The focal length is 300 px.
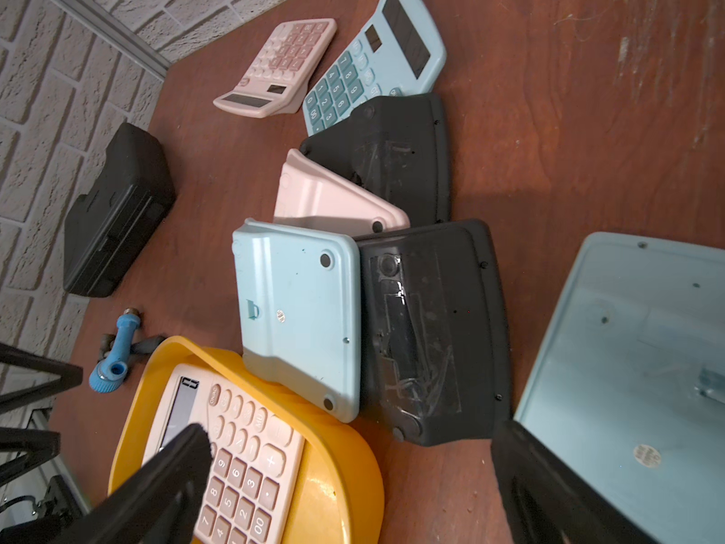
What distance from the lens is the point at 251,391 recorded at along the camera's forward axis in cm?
20.3

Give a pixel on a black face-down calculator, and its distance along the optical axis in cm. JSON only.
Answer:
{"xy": [432, 330], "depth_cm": 16.7}

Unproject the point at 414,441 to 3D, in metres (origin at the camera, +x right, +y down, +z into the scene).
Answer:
(0.029, 0.089, 0.175)

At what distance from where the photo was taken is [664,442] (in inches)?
5.37

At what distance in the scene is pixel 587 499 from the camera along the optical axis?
6.9 centimetres

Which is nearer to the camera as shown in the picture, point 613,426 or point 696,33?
point 613,426

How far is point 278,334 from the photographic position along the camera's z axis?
0.225 m

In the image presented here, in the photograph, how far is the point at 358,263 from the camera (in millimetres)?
180

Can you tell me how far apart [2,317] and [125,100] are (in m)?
0.462

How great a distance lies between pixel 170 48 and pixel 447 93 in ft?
2.266

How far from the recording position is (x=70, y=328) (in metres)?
0.610

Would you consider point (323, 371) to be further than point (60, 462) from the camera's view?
No

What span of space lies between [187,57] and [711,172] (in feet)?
2.469

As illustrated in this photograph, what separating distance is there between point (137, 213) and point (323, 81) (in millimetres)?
342

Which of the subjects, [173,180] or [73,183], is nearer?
[173,180]

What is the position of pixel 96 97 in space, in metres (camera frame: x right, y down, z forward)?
(-0.550, -0.336, 0.607)

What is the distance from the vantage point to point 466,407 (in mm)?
171

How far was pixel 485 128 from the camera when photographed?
230 millimetres
